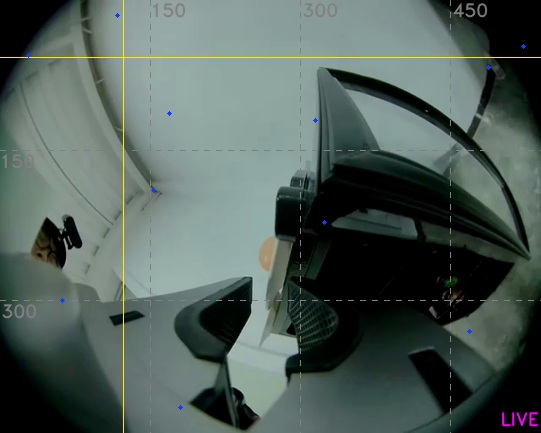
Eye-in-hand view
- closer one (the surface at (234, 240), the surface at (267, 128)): the surface at (267, 128)
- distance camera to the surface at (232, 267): 31 in
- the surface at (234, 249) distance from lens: 34 in
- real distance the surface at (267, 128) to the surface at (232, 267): 34 in
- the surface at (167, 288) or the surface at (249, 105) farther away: the surface at (167, 288)
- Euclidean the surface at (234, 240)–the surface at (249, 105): 33 in
